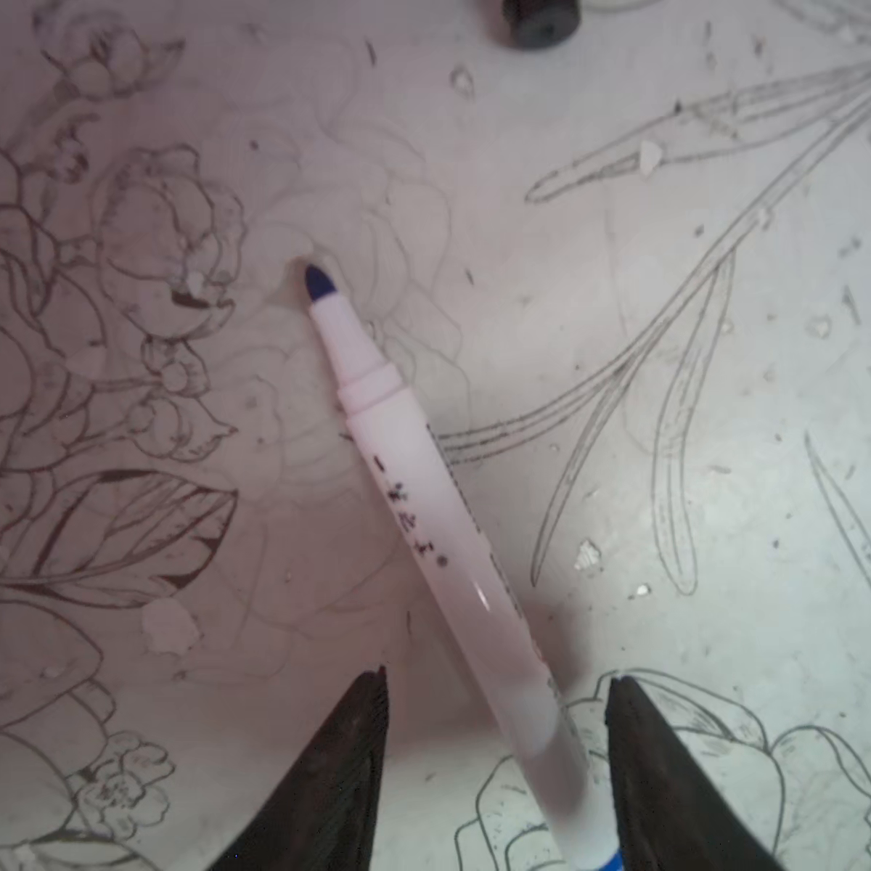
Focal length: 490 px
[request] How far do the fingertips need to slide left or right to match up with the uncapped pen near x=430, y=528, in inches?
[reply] It comes to 0.5in left.
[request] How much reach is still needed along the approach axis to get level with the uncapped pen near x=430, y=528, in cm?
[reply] Approximately 1.4cm.
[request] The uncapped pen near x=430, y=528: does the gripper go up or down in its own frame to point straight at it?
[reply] Go up.
